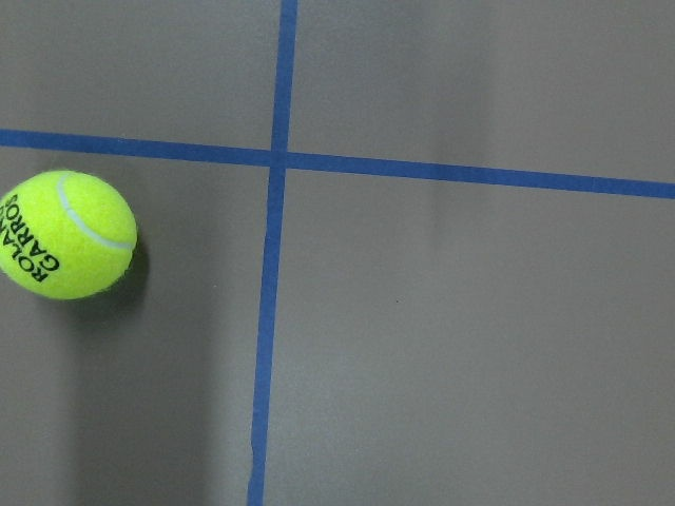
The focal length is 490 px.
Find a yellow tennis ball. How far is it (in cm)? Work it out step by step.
Position in the image: (66, 224)
Endpoints: (68, 171), (68, 298)
Span in pixels = 298 − 171 = 127 px
True span ≈ 6.6 cm
Distance = focal length × true span ÷ span in pixels = 490 × 6.6 ÷ 127 = 25.5 cm
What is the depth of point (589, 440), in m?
0.330
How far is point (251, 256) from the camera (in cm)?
30.6
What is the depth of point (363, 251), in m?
0.310
